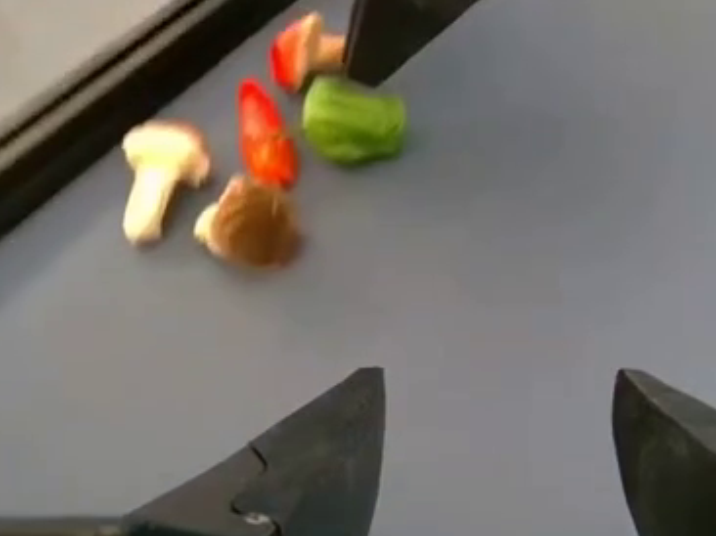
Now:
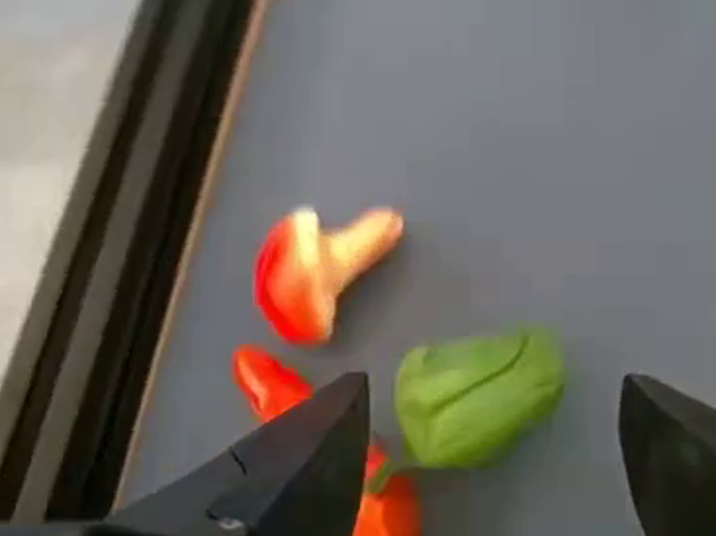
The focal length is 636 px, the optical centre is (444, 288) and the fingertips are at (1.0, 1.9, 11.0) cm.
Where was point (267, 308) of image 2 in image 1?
[275, 61]
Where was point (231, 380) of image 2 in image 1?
[237, 99]
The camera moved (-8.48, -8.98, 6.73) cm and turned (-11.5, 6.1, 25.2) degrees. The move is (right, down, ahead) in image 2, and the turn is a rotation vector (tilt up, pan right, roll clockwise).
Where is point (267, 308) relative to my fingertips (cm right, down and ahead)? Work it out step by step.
Match in image 1: (275, 61)
Lens distortion: small
Without the rotation = (275, 61) rotated by (11.5, -6.1, -25.2) degrees = (61, 21)
Parallax in y = 21 − 308 = -287 px
Pixels from centre = 21 − 288 = -267 px
Depth = (focal length × move down − pixels from centre × move ahead) / parallax = (636 × (-8.98) − (-267) × 6.73) / (-287) = (-5711.28 − (-1796.91)) / (-287) = -3914.37 / (-287) = 13.6 cm
Right of the camera = (x − centre x) × depth / focal length = (267 − 444) × 13.6 / 636 = -3.8 cm
Down from the camera = (y − centre y) × depth / focal length = (308 − 288) × 13.6 / 636 = 0.4 cm
Offset = (right, down, depth) − fingertips = (-3.8, 0.4, 13.6) − (1.0, 1.9, 11.0) = (-4.8, -1.5, 2.6) cm
Between the fingers? no
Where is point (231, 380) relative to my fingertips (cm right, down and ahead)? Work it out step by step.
Match in image 1: (237, 99)
Lens distortion: small
Without the rotation = (237, 99) rotated by (11.5, -6.1, -25.2) degrees = (44, 80)
Parallax in y = 80 − 380 = -300 px
Pixels from centre = 80 − 288 = -208 px
Depth = (focal length × move down − pixels from centre × move ahead) / parallax = (636 × (-8.98) − (-208) × 6.73) / (-300) = (-5711.28 − (-1399.84)) / (-300) = -4311.44 / (-300) = 14.4 cm
Right of the camera = (x − centre x) × depth / focal length = (231 − 444) × 14.4 / 636 = -4.8 cm
Down from the camera = (y − centre y) × depth / focal length = (380 − 288) × 14.4 / 636 = 2.1 cm
Offset = (right, down, depth) − fingertips = (-4.8, 2.1, 14.4) − (1.0, 1.9, 11.0) = (-5.8, 0.2, 3.4) cm
Between the fingers? no
